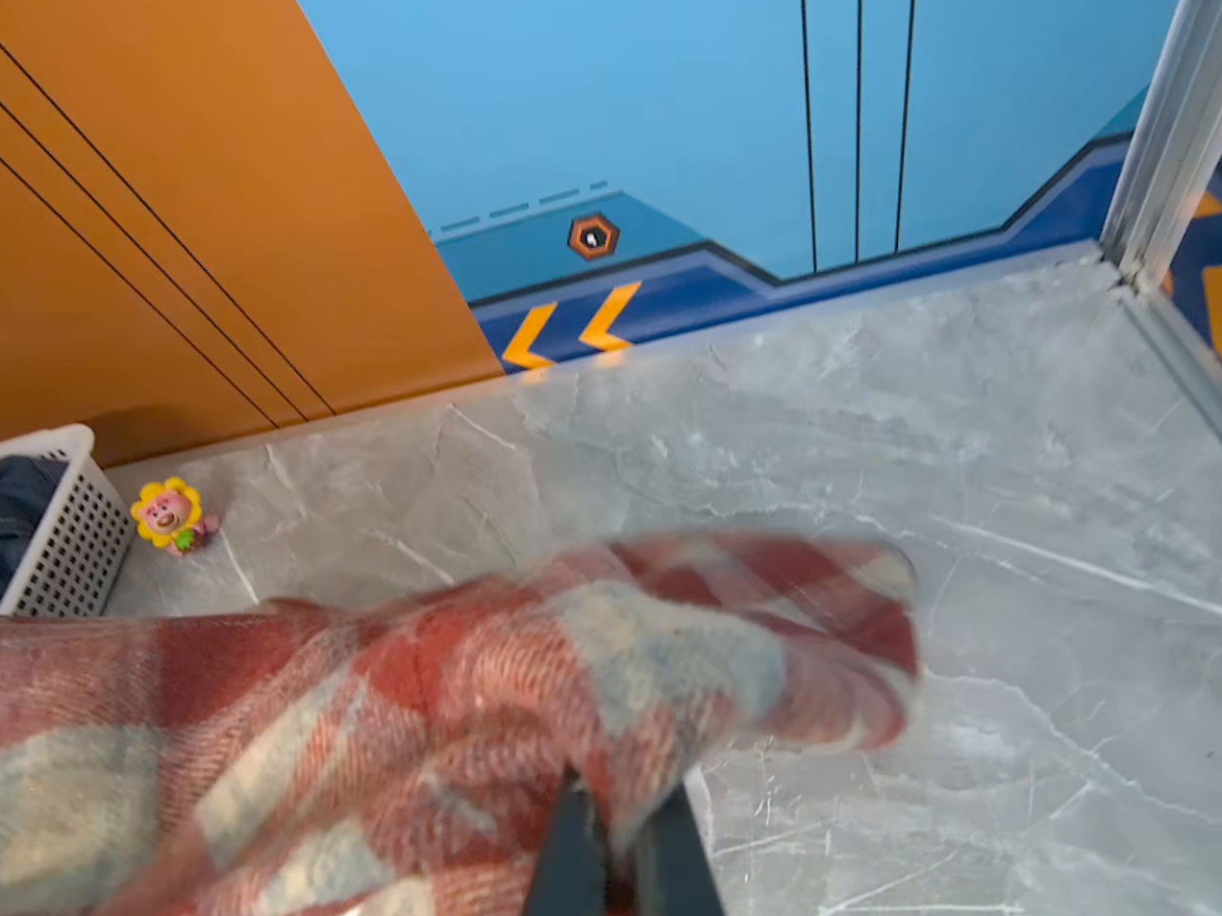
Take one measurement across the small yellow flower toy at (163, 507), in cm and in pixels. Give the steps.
Actual span: about 7.2 cm
Edges: (143, 487), (201, 545)
Apparent span = sqrt((201 - 143)^2 + (545 - 487)^2) = 82 px
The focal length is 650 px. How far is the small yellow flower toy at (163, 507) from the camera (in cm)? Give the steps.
Distance = focal length * actual span / apparent span = 650 * 7.2 / 82 = 57.1 cm
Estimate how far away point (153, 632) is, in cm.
20.5
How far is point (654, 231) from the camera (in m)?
0.564
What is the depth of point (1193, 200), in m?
0.506
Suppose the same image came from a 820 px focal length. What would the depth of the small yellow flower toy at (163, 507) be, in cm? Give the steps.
Distance = focal length * actual span / apparent span = 820 * 7.2 / 82 = 72.0 cm
